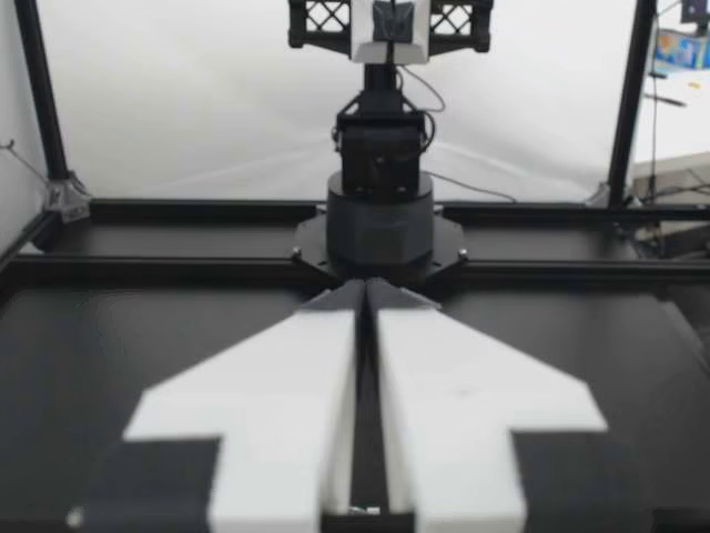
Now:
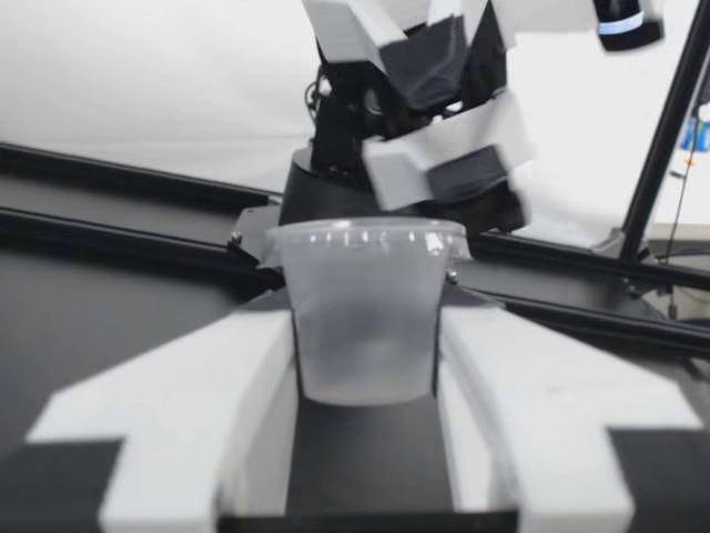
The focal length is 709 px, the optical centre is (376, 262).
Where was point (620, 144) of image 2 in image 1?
[600, 108]
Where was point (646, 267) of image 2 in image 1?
[630, 211]
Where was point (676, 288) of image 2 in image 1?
[663, 222]
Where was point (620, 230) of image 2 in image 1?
[606, 183]
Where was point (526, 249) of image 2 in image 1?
[532, 213]
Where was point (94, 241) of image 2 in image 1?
[195, 272]
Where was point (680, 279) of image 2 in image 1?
[662, 215]
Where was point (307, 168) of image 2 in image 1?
[340, 192]
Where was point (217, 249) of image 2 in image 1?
[285, 262]
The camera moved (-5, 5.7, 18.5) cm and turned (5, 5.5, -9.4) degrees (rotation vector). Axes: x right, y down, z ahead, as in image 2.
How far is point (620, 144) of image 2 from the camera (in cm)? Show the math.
Match in image 1: (600, 108)
Lens distortion: small
Without the rotation = (600, 108) rotated by (-5, -5.5, 9.4) degrees = (541, 206)
Shift in x = 541 - 620 = -79 px
Pixels from centre = 541 - 376 = 165 px
Depth = (focal length × move right - pixels from centre × move ahead) / shift = (709 × (-5) - 165 × 18.5) / (-79) = (-3545 - 3052.5) / (-79) = -6597.5 / (-79) = 83.5 cm
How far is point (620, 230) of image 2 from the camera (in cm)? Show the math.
Match in image 1: (606, 183)
Lens distortion: small
Without the rotation = (606, 183) rotated by (-5, -5.5, 9.4) degrees = (537, 278)
Shift in x = 537 - 620 = -83 px
Pixels from centre = 537 - 376 = 161 px
Depth = (focal length × move right - pixels from centre × move ahead) / shift = (709 × (-5) - 161 × 18.5) / (-83) = (-3545 - 2978.5) / (-83) = -6523.5 / (-83) = 78.6 cm
